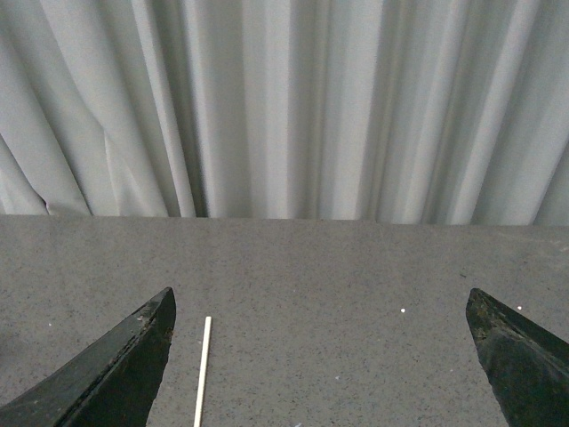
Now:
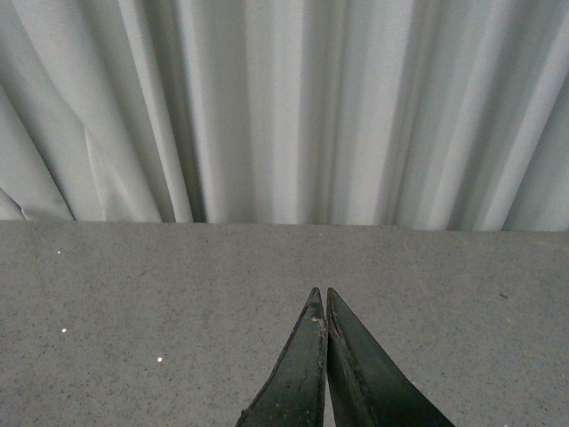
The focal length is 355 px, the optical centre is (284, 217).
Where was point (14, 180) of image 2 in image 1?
[42, 178]
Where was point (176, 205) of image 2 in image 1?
[181, 201]
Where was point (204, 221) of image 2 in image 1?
[206, 216]
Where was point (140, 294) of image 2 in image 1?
[151, 273]
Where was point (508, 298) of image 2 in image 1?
[466, 277]
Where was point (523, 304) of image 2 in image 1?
[479, 282]
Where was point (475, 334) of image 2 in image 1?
[434, 304]
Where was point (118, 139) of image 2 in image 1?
[133, 142]
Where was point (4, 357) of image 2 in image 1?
[39, 319]
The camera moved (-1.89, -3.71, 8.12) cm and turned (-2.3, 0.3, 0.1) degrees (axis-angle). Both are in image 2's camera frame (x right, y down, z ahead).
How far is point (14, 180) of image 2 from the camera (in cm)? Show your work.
Match in image 1: (42, 178)
Lens distortion: small
With the camera's turn undone = (42, 178) rotated by (2.3, -0.3, -0.1) degrees = (38, 164)
Parallax in x = 38 - 14 = 24 px
Pixels from centre = 38 - 284 = -246 px
Depth = (focal length * move right - pixels from centre * move ahead) / parallax = (355 * (-1.89) - (-246) * 8.12) / 24 = (-670.95 - (-1997.52)) / 24 = 1326.57 / 24 = 55.3 cm
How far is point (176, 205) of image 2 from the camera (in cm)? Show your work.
Match in image 1: (181, 201)
Lens distortion: small
With the camera's turn undone = (181, 201) rotated by (2.3, -0.3, -0.1) degrees = (179, 187)
Parallax in y = 187 - 205 = -18 px
Pixels from centre = 187 - 217 = -30 px
Depth = (focal length * move down - pixels from centre * move ahead) / parallax = (355 * (-3.71) - (-30) * 8.12) / (-18) = (-1317.05 - (-243.6)) / (-18) = -1073.45 / (-18) = 59.6 cm
